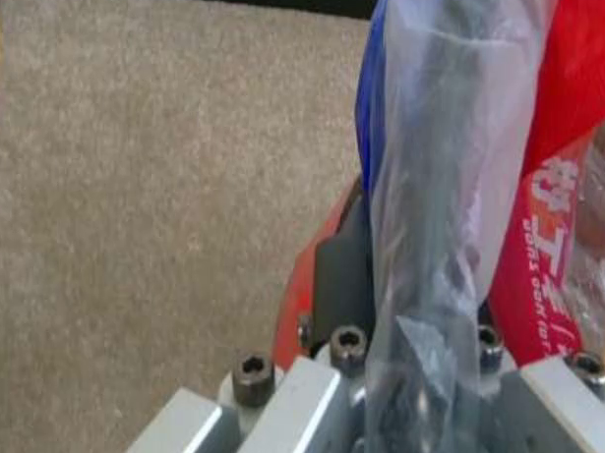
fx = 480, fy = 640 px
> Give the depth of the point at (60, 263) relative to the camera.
47.8 cm
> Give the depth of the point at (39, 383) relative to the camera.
42.8 cm
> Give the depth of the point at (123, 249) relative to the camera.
49.9 cm
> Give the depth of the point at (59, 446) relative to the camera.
41.1 cm
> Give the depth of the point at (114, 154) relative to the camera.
54.4 cm
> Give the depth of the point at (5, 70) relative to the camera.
55.5 cm
